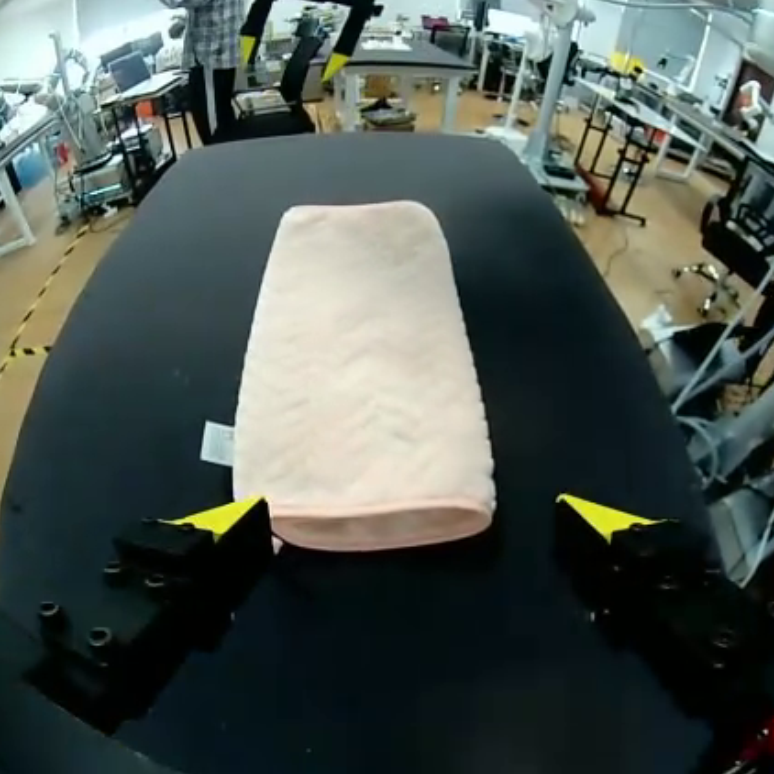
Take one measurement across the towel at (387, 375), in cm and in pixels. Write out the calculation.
Real size ~ 17.4 cm
Opposite edges: (242, 382), (474, 372)
Apparent size = sqrt((474 - 242)**2 + (382 - 372)**2) = 232 px
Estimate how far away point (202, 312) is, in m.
0.356
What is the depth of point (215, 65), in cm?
140.1
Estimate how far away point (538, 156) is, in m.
2.105
